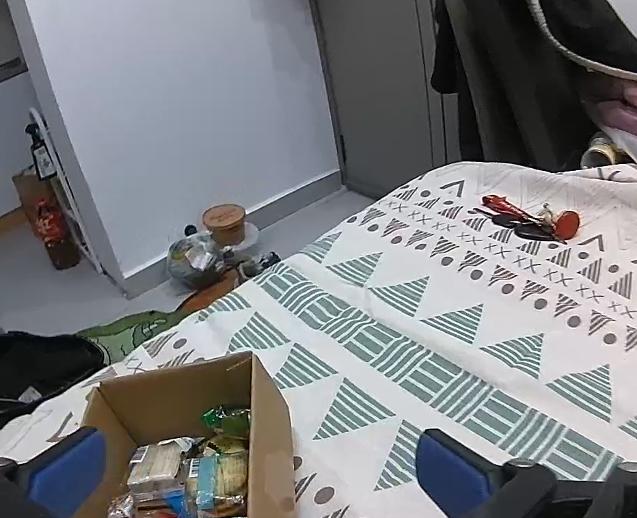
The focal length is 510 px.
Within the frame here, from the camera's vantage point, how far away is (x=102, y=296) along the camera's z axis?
1.523 meters

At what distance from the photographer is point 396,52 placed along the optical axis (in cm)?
143.8

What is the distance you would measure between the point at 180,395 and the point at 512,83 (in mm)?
682

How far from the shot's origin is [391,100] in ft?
5.080

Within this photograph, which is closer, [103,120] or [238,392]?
[238,392]

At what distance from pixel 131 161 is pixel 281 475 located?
4.035ft

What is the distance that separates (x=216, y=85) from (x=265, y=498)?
1378 mm

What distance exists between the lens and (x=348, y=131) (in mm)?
1783

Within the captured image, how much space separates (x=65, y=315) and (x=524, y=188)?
1.362m

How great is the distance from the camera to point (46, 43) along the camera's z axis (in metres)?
1.100

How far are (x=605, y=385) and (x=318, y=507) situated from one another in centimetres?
27.6

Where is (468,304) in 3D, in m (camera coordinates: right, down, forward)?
(0.165, 0.047, 0.543)

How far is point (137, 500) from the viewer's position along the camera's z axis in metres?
0.356

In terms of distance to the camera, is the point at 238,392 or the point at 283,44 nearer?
the point at 238,392

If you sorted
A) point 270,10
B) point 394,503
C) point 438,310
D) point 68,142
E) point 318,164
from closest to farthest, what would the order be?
point 394,503 < point 438,310 < point 68,142 < point 270,10 < point 318,164

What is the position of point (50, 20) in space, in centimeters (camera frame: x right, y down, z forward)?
(-66.3, -63.8, 108.3)

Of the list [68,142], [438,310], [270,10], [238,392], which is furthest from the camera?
[270,10]

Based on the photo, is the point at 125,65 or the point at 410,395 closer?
the point at 410,395

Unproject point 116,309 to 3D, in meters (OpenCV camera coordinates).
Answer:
(-0.607, 0.146, 1.452)

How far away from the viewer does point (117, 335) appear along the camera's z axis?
1.332m

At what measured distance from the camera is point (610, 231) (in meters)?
0.603

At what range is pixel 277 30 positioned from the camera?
5.019ft

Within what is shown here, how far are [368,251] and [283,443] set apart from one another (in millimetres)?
339
